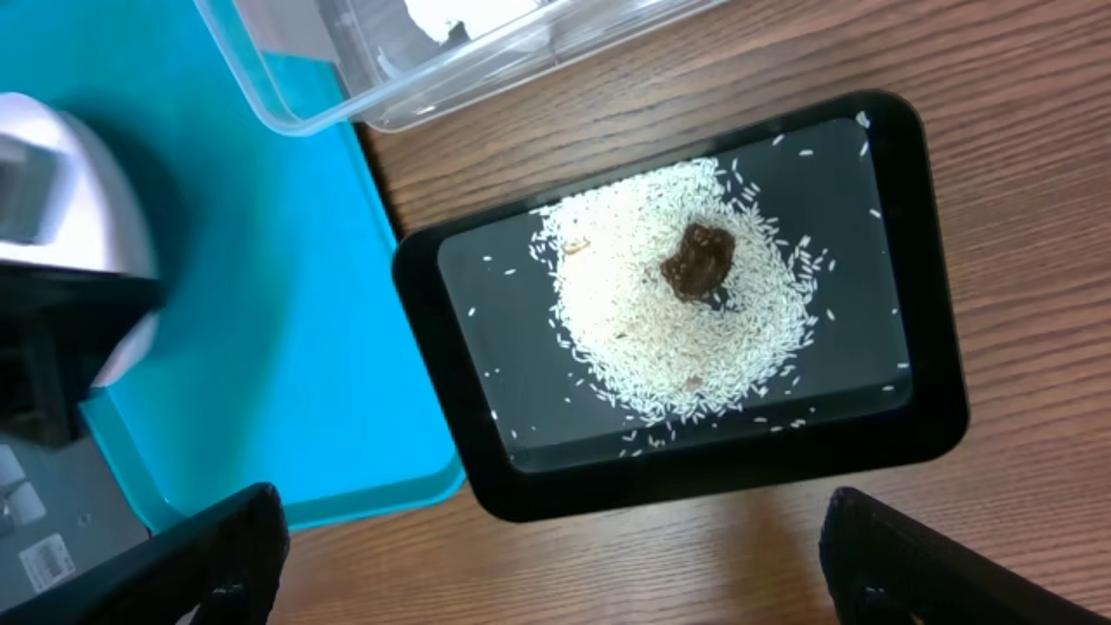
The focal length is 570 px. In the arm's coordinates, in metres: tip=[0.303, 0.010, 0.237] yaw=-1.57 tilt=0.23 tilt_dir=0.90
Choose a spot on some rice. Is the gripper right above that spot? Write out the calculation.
Rice: at (726, 346)
Where the gripper would land: (630, 256)
Error right in the image ≈ 0.058 m
Error up in the image ≈ -0.051 m
Image right, in the arm's axes = (cos(yaw), sin(yaw)) = (cos(-1.57), sin(-1.57)) = (0.001, -1.000)
Image up, in the arm's axes = (-sin(yaw), cos(yaw)) = (1.000, 0.001)
Move = error right × image right + error up × image up = 0.058 × (0.001, -1.000) + (-0.051) × (1.000, 0.001) = (-0.051, -0.058) m
Target = tip + move = (0.303, 0.010) + (-0.051, -0.058) = (0.252, -0.048) m
Length of the move = √((-0.051)² + (-0.058)²) = 0.077 m
Lined up (within 0.02 m)? 0.077 ≥ 0.02, so no
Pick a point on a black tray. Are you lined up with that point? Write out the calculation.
Black tray: at (877, 396)
Where the gripper would land: (630, 256)
Error right in the image ≈ 0.143 m
Error up in the image ≈ -0.076 m
Image right, in the arm's axes = (cos(yaw), sin(yaw)) = (cos(-1.57), sin(-1.57)) = (0.001, -1.000)
Image up, in the arm's axes = (-sin(yaw), cos(yaw)) = (1.000, 0.001)
Move = error right × image right + error up × image up = 0.143 × (0.001, -1.000) + (-0.076) × (1.000, 0.001) = (-0.076, -0.143) m
Target = tip + move = (0.303, 0.010) + (-0.076, -0.143) = (0.227, -0.133) m
Length of the move = √((-0.076)² + (-0.143)²) = 0.162 m
Lined up (within 0.02 m)? 0.162 ≥ 0.02, so no
